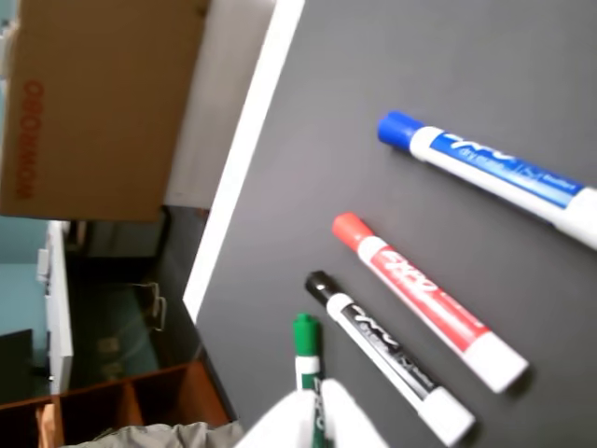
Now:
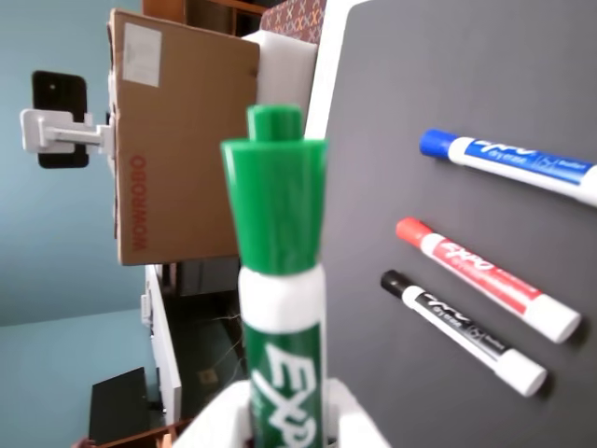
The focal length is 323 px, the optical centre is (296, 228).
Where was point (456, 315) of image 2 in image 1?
[384, 337]
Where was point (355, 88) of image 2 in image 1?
[315, 48]
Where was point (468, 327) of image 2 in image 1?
[396, 353]
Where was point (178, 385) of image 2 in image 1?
[70, 352]
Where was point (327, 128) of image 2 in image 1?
[275, 91]
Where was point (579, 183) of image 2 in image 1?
[565, 207]
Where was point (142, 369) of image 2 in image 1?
[30, 331]
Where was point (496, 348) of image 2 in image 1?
[424, 385]
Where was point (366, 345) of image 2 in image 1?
[276, 350]
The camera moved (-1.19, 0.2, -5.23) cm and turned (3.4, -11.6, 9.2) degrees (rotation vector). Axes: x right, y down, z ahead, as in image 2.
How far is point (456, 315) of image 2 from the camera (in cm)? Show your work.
Match in image 1: (384, 337)
Lens distortion: small
Corrected for the turn = (384, 337) rotated by (-3.4, 11.6, -9.2) degrees = (483, 347)
Shift in y = 347 - 315 = 32 px
Pixels from centre = 347 - 228 = 119 px
Depth = (focal length × move down - pixels from centre × move ahead) / shift = (323 × 0.2 - 119 × (-5.23)) / 32 = (64.6 - (-622.37)) / 32 = 686.97 / 32 = 21.5 cm
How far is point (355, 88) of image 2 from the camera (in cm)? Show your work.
Match in image 1: (315, 48)
Lens distortion: small
Corrected for the turn = (315, 48) rotated by (-3.4, 11.6, -9.2) degrees = (353, 63)
Shift in y = 63 - 88 = -25 px
Pixels from centre = 63 - 228 = -165 px
Depth = (focal length × move down - pixels from centre × move ahead) / shift = (323 × 0.2 - (-165) × (-5.23)) / (-25) = (64.6 - 862.95) / (-25) = -798.35 / (-25) = 31.9 cm
